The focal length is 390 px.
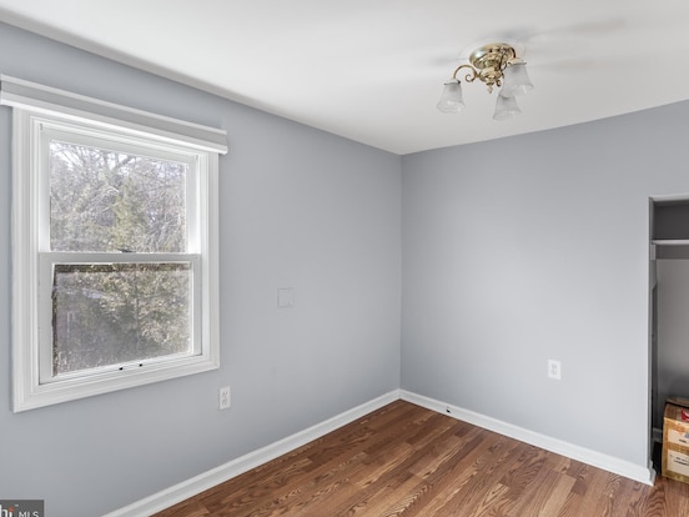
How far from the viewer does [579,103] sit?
2220mm

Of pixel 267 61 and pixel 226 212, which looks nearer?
pixel 267 61

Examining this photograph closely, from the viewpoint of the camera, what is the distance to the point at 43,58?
5.53 feet

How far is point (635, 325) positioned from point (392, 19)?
2.24m

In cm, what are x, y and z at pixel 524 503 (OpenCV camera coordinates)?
(99, 135, 207)

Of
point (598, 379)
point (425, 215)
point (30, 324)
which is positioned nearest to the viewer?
point (30, 324)

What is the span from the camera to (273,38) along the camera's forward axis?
5.37 feet

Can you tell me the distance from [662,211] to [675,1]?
1.72 m

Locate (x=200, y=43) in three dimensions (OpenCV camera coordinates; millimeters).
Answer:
(-620, -929, 1694)

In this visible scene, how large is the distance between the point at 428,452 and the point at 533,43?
246cm

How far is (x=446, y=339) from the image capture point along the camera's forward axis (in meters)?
3.22

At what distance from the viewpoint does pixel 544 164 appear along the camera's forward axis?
268 cm

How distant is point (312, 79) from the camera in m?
2.02

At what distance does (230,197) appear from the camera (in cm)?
232

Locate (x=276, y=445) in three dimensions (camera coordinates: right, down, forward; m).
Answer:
(-0.45, 1.23, 2.55)

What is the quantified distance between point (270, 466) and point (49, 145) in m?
2.11

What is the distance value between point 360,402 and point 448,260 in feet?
4.58

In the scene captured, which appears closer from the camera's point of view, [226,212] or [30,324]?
[30,324]

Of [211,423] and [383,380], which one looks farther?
[383,380]

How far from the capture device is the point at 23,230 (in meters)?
1.63

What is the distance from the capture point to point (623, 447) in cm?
234

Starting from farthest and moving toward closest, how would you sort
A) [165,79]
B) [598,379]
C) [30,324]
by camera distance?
1. [598,379]
2. [165,79]
3. [30,324]

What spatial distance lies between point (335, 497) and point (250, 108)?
7.68 ft
